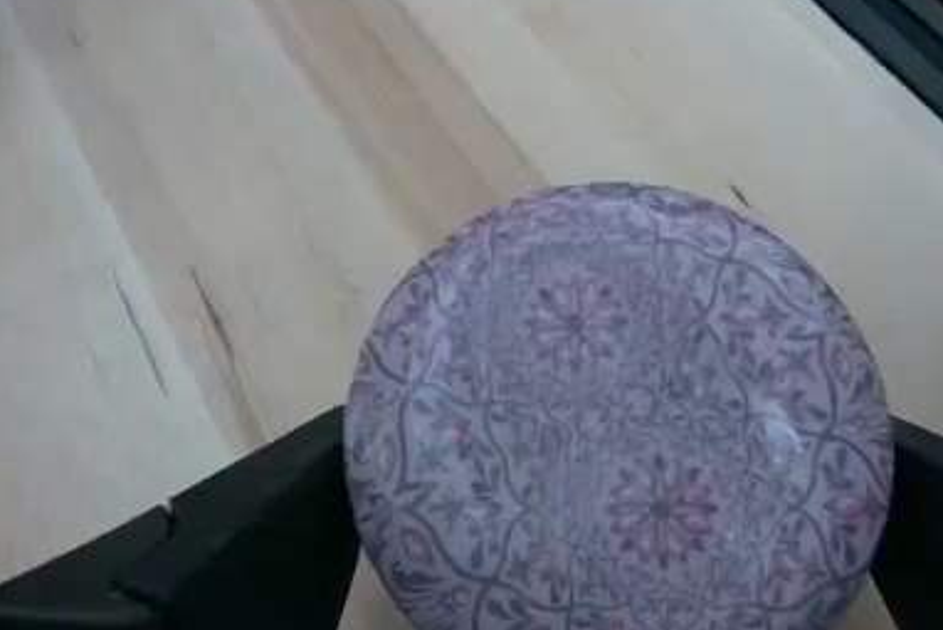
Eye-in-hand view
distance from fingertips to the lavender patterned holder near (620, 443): 3 centimeters.
